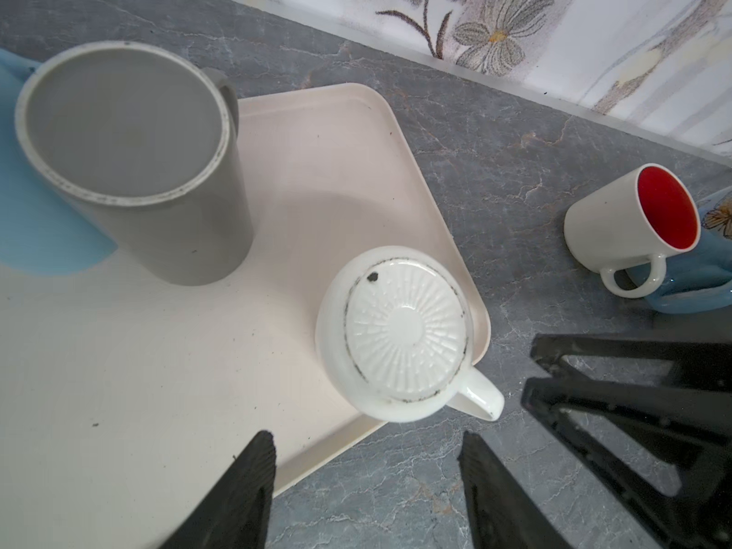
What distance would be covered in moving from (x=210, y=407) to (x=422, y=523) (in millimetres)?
173

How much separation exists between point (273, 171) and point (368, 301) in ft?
0.509

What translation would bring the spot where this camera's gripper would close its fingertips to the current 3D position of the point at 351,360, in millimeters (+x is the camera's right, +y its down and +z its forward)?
(-8, -9, 62)

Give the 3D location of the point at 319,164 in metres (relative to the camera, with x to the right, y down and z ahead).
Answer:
(-0.041, -0.093, 0.276)

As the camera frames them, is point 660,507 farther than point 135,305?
No

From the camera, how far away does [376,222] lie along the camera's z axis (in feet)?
0.911

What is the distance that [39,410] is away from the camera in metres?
0.184

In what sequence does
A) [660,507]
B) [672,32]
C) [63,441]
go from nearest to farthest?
[660,507] → [63,441] → [672,32]

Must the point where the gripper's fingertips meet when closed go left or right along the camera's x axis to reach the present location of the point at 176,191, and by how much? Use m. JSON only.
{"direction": "left", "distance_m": 0.078}

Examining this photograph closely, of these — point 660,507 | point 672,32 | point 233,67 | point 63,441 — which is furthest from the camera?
point 672,32

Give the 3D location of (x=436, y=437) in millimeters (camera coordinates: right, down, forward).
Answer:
(58, 123, 249)

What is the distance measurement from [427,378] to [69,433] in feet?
0.699

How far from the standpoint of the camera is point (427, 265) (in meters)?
0.188

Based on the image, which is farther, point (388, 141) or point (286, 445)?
point (388, 141)

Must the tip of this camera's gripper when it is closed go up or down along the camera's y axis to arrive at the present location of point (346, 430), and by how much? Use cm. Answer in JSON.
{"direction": "down", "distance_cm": 5.7}

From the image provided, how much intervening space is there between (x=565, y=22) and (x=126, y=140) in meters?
0.460

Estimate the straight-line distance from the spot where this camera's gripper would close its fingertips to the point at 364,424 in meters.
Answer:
0.144

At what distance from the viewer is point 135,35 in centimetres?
26.2

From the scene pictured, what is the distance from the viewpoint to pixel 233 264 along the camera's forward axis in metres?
0.225

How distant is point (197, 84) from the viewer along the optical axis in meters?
0.141

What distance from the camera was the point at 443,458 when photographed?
0.246m

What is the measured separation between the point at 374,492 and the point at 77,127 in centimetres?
25.9

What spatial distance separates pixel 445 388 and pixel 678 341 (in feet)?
0.356

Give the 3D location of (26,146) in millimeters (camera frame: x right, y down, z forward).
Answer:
(-127, -45, 116)

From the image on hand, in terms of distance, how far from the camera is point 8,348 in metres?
0.187

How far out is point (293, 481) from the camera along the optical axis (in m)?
0.201

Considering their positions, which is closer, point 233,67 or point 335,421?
point 335,421
